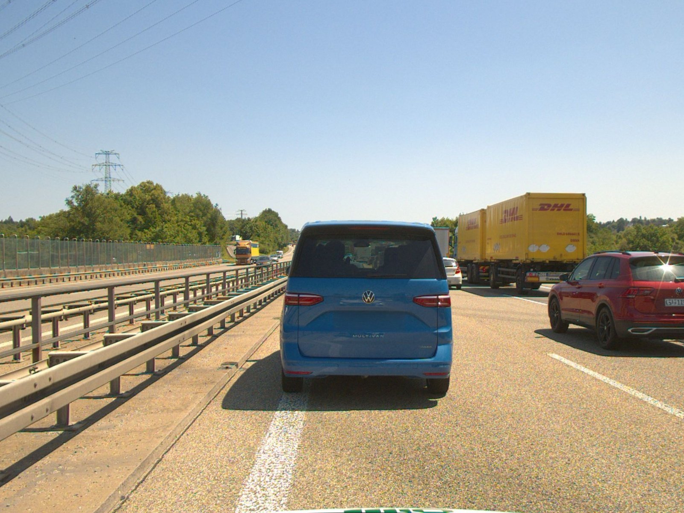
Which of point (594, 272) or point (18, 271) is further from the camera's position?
point (18, 271)

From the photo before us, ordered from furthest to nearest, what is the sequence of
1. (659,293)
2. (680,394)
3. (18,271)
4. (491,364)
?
(18,271) → (659,293) → (491,364) → (680,394)

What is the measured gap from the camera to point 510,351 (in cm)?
1131

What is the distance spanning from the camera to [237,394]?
7550 mm

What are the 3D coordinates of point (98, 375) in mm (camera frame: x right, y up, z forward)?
(-1926, -895, 5529)

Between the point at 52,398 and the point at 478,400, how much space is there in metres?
4.36

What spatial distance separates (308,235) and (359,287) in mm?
759

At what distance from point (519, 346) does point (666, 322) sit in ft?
7.86

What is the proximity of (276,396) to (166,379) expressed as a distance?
1.48 meters

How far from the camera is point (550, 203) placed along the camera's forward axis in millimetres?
28219

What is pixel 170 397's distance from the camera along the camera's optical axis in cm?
708

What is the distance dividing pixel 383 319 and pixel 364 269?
1.72 feet

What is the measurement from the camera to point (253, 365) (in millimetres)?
9684

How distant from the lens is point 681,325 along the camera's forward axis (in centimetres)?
1081

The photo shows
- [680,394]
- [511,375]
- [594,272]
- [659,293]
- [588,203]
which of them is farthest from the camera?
[588,203]

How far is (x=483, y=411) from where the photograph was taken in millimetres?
6898

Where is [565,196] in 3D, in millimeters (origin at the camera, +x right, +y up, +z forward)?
(9200, 2347, 28168)

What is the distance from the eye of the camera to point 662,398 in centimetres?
750

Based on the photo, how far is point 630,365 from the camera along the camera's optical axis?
990 centimetres

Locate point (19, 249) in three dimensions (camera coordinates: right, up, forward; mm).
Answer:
(-24139, 512, 52352)

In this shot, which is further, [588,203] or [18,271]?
[18,271]

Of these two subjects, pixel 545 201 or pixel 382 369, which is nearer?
pixel 382 369

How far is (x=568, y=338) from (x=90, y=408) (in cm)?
940
